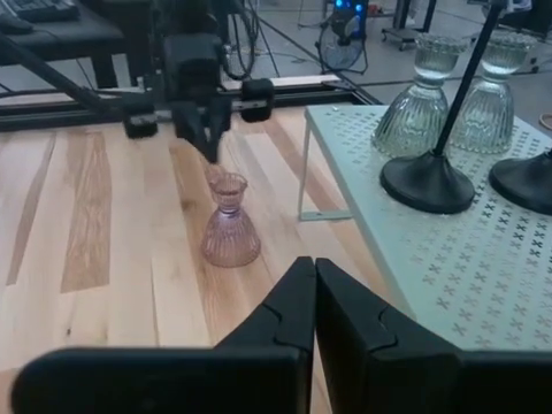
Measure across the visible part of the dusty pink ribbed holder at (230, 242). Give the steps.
Physical span ≈ 10.5 cm
Opposite edges: (231, 173), (231, 267)
Apparent span = 267 - 173 = 94 px
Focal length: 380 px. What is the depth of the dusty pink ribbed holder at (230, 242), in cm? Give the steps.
Depth = focal length * physical span / apparent span = 380 * 10.5 / 94 = 42.4 cm
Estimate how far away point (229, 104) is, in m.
0.45
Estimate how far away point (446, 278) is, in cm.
20.7
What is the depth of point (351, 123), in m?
0.37
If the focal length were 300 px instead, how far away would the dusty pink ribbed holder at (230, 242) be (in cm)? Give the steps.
Depth = focal length * physical span / apparent span = 300 * 10.5 / 94 = 33.5 cm
